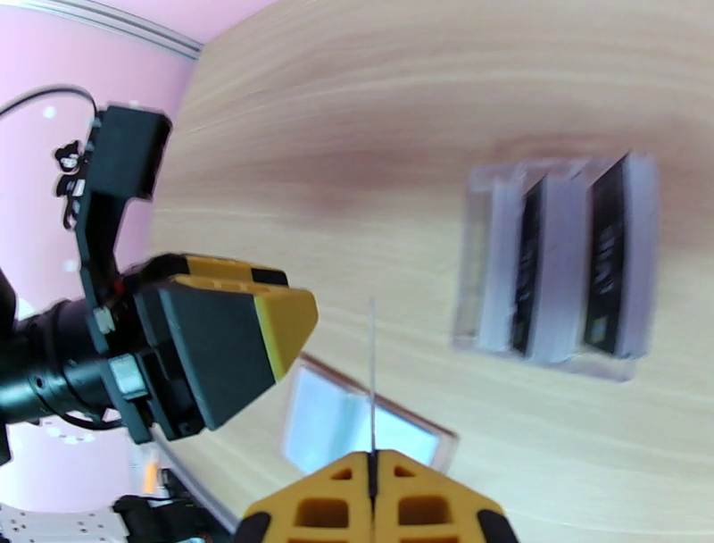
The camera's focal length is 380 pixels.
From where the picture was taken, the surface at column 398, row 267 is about 27.7 cm away.
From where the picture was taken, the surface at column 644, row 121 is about 17.4 cm away.
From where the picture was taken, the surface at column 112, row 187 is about 12.9 cm away.
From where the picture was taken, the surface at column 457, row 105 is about 25.6 cm away.
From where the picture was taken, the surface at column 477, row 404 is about 23.4 cm away.
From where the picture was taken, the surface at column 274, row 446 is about 34.2 cm away.
